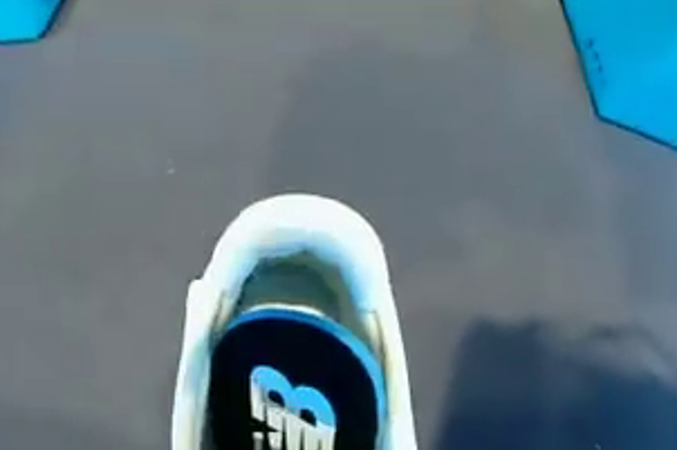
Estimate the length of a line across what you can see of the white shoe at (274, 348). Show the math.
True span ≈ 6.7 cm
Opposite edges: (183, 349), (403, 347)
Span in pixels = √((403 − 183)² + (349 − 347)²) = 220 px
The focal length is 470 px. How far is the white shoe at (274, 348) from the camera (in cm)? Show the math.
Depth = focal length × true span ÷ span in pixels = 470 × 6.7 ÷ 220 = 14.3 cm
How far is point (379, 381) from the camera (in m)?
0.136
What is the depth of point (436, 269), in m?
0.249
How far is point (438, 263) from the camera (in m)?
0.250
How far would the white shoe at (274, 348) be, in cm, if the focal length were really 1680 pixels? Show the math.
Depth = focal length × true span ÷ span in pixels = 1680 × 6.7 ÷ 220 = 51.2 cm
